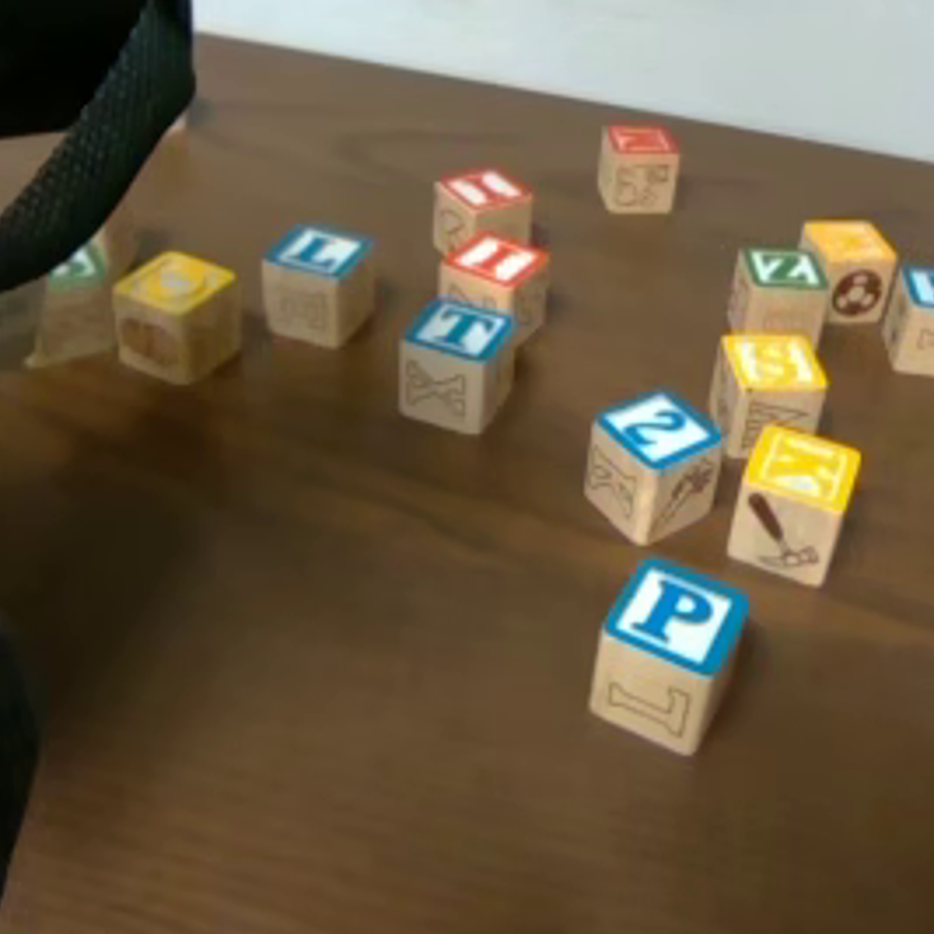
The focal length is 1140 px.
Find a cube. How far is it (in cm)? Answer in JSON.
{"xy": [683, 610], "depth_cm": 27.8}
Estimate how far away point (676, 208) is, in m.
0.529
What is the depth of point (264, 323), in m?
0.419
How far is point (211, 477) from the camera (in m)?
0.348
